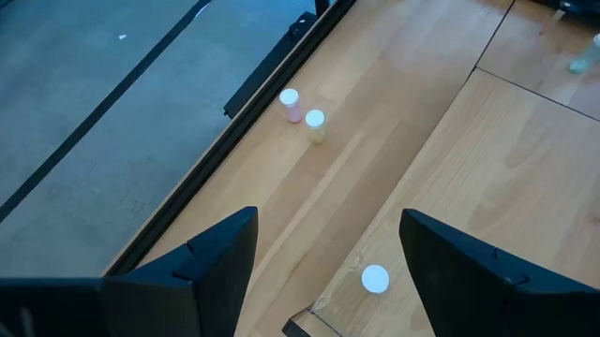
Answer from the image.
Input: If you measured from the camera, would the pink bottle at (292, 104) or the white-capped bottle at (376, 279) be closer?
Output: white-capped bottle
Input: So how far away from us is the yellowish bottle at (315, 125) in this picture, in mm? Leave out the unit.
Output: 418
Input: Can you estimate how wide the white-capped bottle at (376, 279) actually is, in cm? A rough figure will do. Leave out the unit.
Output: 3
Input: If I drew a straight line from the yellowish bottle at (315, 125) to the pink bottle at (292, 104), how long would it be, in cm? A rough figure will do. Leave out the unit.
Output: 5
